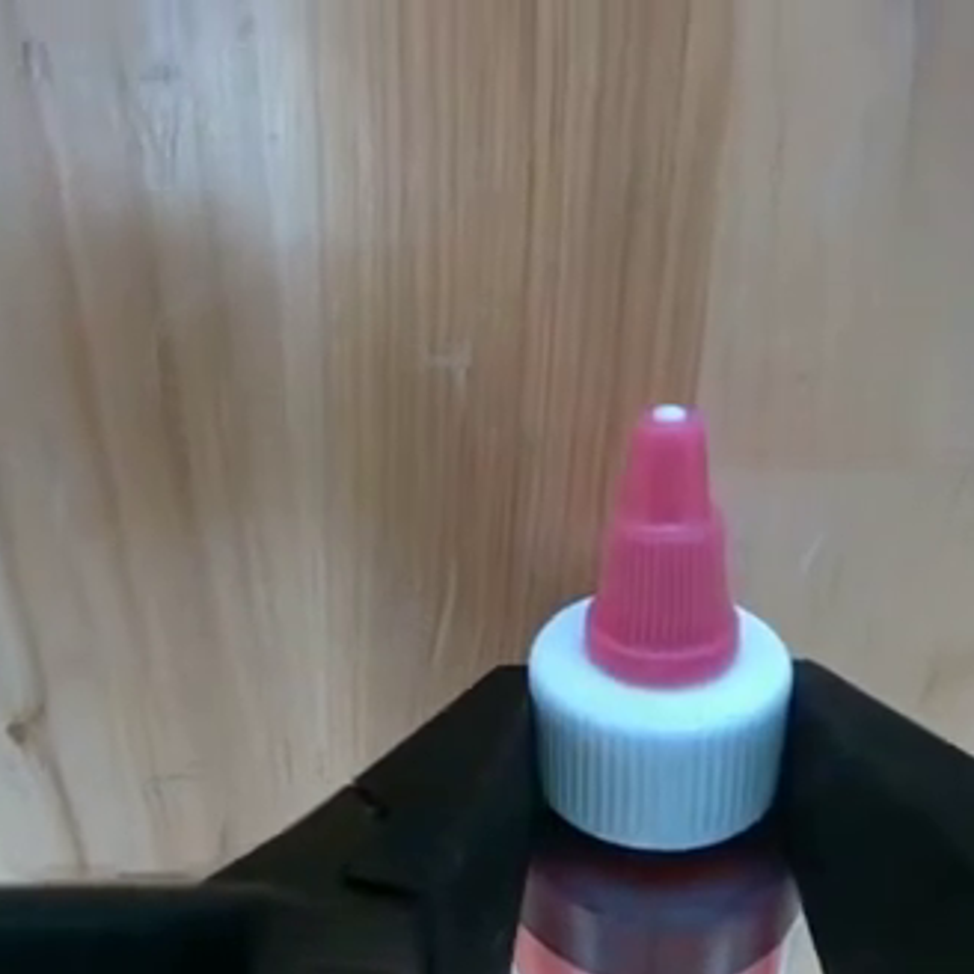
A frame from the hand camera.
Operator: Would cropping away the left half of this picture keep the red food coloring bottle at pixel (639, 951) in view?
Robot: yes
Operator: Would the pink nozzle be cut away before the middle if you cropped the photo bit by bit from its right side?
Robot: yes
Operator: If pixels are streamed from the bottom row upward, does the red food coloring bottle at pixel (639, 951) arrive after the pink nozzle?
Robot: no
